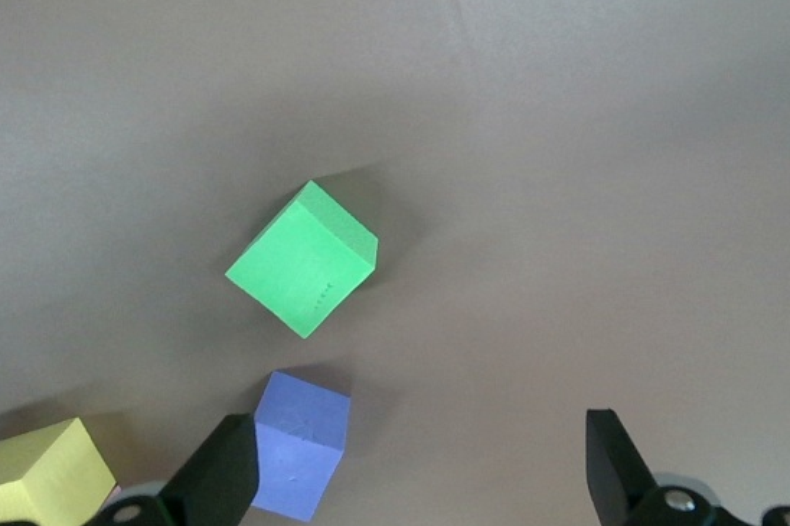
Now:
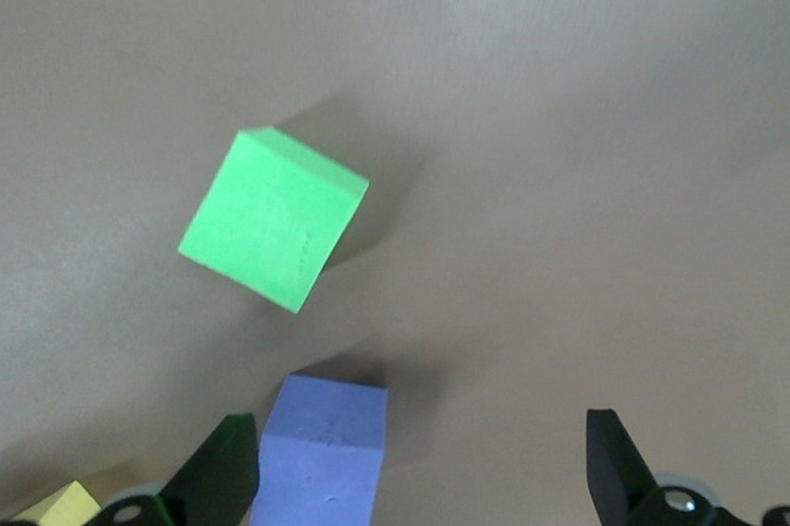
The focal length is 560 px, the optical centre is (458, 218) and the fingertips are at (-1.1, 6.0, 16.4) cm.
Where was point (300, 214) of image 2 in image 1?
[326, 268]
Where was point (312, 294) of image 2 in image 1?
[318, 327]
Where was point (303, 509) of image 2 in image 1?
[270, 483]
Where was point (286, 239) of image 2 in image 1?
[310, 284]
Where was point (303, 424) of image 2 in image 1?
[284, 418]
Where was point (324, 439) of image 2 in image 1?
[300, 434]
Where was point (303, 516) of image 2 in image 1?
[268, 488]
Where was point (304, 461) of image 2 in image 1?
[280, 448]
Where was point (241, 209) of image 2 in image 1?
[282, 254]
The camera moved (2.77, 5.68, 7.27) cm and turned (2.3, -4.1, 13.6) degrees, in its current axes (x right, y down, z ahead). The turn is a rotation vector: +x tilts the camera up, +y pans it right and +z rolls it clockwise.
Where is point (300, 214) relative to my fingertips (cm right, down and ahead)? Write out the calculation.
In image 1: (326, 268)
Lens distortion: small
With the camera's turn undone = (326, 268) rotated by (-2.3, 4.1, -13.6) degrees = (385, 314)
Shift in y = 314 - 214 = 100 px
Pixels from centre = 314 - 218 = 96 px
Depth = (focal length * move down - pixels from centre * move ahead) / shift = (560 * 5.68 - 96 * 7.27) / 100 = (3180.8 - 697.92) / 100 = 2482.88 / 100 = 24.8 cm
Right of the camera = (x - centre x) * depth / focal length = (300 - 458) * 24.8 / 560 = -7.0 cm
Down from the camera = (y - centre y) * depth / focal length = (214 - 218) * 24.8 / 560 = -0.2 cm
From the fingertips = (right, down, depth) - fingertips = (-7.0, -0.2, 24.8) - (-1.1, 6.0, 16.4) = (-5.9, -6.2, 8.4) cm
Between the fingers? no
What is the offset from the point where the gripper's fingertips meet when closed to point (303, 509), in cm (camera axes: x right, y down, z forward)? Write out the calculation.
In image 1: (270, 483)
Lens distortion: small
With the camera's turn undone = (270, 483) rotated by (-2.3, 4.1, -13.6) degrees = (380, 539)
Shift in x = 380 - 303 = 77 px
Pixels from centre = 380 - 458 = -78 px
Depth = (focal length * move right - pixels from centre * move ahead) / shift = (560 * 2.77 - (-78) * 7.27) / 77 = (1551.2 - (-567.06)) / 77 = 2118.26 / 77 = 27.5 cm
Right of the camera ≈ -7.7 cm
Down from the camera ≈ 14.5 cm
From the fingertips = (right, down, depth) - fingertips = (-7.7, 14.5, 27.5) - (-1.1, 6.0, 16.4) = (-6.6, 8.5, 11.1) cm
Between the fingers? no
